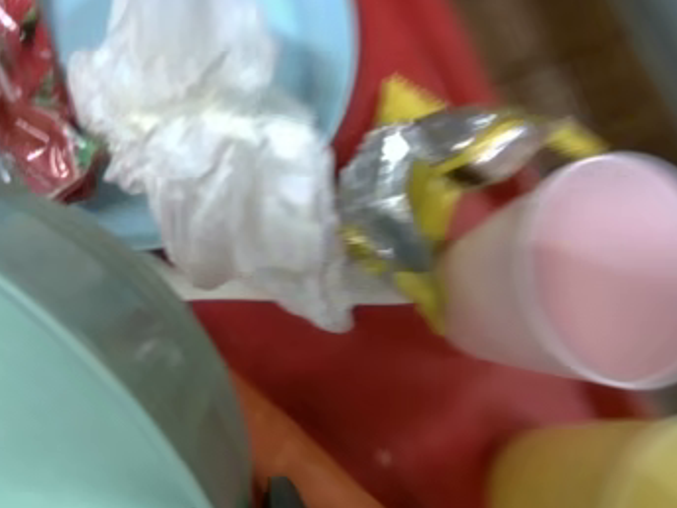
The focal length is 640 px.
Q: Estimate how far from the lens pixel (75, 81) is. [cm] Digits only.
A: 23
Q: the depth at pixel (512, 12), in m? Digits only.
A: 0.33
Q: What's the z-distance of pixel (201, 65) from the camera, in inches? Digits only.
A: 8
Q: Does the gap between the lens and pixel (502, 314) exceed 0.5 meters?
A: Nope
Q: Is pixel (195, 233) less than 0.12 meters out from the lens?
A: Nope
